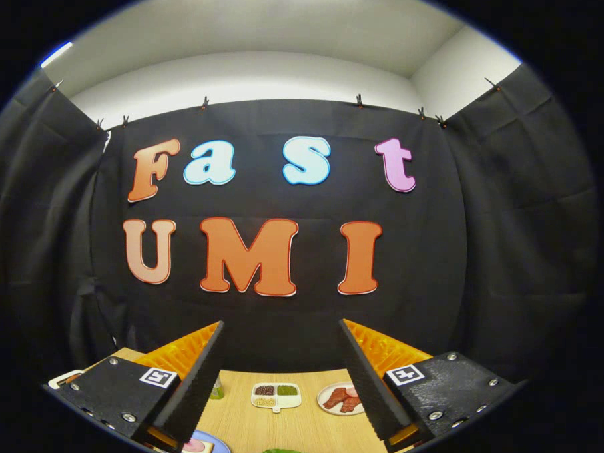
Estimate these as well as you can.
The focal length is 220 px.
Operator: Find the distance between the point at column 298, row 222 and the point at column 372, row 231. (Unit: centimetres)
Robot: 27.7cm.
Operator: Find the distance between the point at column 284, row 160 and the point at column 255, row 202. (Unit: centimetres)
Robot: 22.1cm.
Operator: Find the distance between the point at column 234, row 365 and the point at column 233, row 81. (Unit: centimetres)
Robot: 185.6cm.
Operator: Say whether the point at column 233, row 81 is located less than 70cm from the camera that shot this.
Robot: No.
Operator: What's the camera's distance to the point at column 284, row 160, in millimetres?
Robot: 809mm.
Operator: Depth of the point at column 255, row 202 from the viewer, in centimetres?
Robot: 77.8cm.
